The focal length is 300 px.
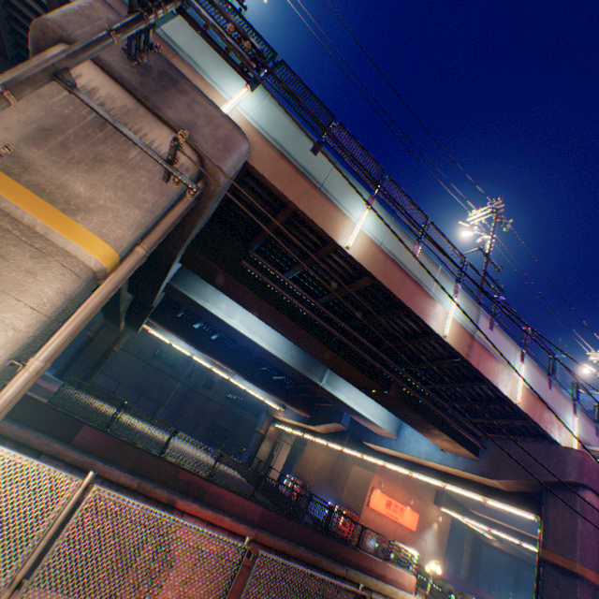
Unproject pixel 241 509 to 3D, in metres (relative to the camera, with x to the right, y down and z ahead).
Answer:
(-2.75, 10.03, 14.30)

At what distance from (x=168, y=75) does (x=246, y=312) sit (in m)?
11.6

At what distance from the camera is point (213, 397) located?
1800 inches

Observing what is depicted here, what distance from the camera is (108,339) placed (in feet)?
101

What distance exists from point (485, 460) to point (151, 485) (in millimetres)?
16066

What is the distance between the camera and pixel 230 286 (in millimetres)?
11805

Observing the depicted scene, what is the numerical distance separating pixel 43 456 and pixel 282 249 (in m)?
11.6

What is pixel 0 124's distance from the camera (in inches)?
194

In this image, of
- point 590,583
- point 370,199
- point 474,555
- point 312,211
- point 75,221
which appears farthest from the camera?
point 474,555

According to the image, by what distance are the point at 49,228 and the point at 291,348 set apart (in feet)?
45.3

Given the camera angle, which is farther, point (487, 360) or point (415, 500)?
point (415, 500)

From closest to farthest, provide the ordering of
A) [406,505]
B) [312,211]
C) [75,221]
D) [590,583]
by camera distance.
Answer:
[75,221] < [312,211] < [590,583] < [406,505]

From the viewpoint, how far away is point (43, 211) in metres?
4.99

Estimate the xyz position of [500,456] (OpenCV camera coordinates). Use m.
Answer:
(10.11, 7.90, 15.09)

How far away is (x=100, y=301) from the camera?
5.61 metres

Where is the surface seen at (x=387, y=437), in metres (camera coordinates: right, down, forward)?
(6.17, 9.73, 21.11)

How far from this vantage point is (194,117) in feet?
21.8

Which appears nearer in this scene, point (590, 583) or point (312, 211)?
point (312, 211)

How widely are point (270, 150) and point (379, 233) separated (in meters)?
4.39

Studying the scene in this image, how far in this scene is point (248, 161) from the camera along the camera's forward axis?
8.13 meters

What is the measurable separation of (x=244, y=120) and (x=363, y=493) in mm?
30762

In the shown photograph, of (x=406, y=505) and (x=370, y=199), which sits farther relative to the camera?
(x=406, y=505)

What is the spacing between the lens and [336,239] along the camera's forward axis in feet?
30.2
